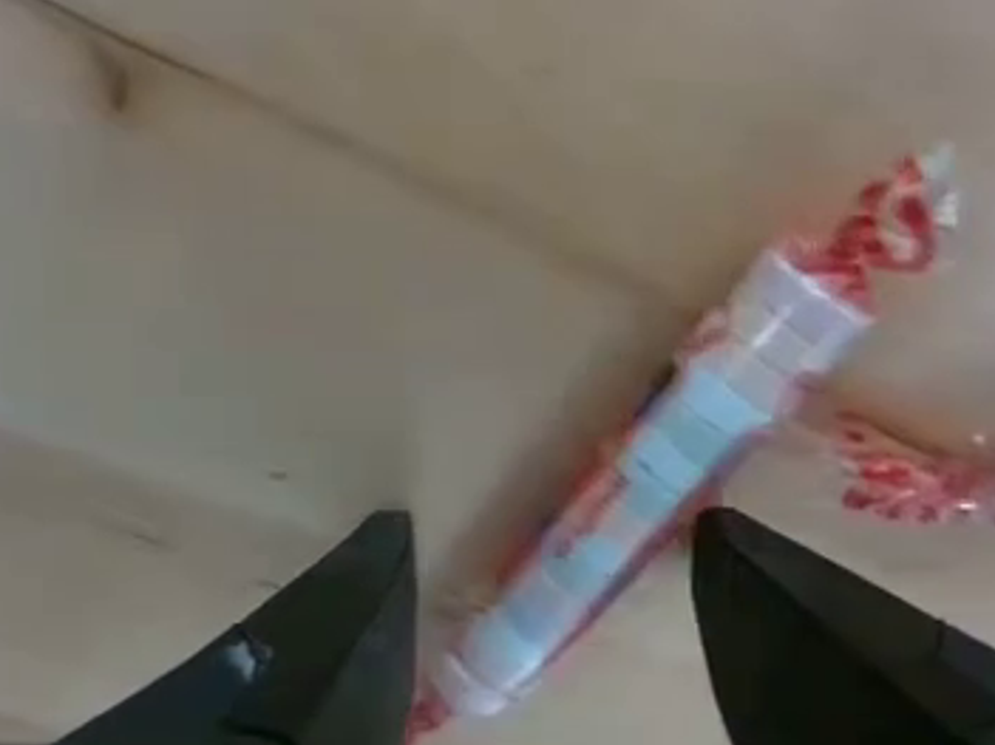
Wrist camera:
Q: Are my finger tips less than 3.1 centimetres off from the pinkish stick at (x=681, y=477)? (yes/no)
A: Yes.
